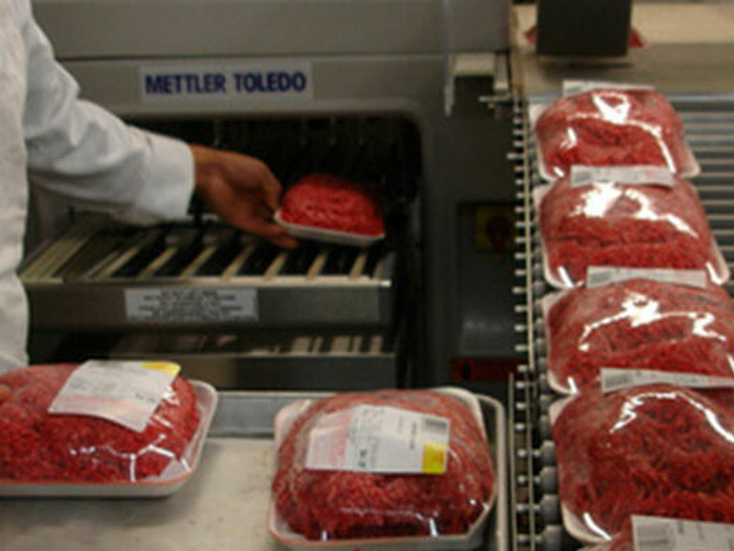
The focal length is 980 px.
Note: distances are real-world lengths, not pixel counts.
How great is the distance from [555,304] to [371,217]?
2.92ft

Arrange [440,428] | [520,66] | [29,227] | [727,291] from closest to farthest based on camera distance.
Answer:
[440,428] < [727,291] < [520,66] < [29,227]

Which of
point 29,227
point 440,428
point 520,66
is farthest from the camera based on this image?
point 29,227

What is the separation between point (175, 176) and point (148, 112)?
0.26m

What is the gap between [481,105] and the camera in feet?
6.62

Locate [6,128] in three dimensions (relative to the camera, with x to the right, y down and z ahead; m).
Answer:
(-0.52, -0.21, 1.43)

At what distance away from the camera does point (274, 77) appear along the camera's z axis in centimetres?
207

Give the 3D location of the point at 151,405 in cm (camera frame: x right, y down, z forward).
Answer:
(-25, 15, 113)

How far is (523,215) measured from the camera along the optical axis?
5.56ft

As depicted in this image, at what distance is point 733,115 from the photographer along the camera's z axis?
5.37 feet

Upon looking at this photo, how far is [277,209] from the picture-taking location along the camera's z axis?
2108 millimetres

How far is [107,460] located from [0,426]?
0.13m

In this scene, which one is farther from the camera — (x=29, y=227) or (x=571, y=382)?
(x=29, y=227)

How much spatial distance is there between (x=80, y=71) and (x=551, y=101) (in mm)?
1031

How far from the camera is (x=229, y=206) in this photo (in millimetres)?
2067

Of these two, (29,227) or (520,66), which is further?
(29,227)

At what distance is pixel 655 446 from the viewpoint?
92 cm

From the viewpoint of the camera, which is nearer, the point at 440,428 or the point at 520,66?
the point at 440,428

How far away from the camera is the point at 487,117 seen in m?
2.02

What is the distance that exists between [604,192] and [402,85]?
0.76 metres

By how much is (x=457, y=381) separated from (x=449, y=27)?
2.65ft

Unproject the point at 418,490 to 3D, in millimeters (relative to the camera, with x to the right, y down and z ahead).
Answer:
(53, 221, 1004)

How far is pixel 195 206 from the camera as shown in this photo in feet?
7.59
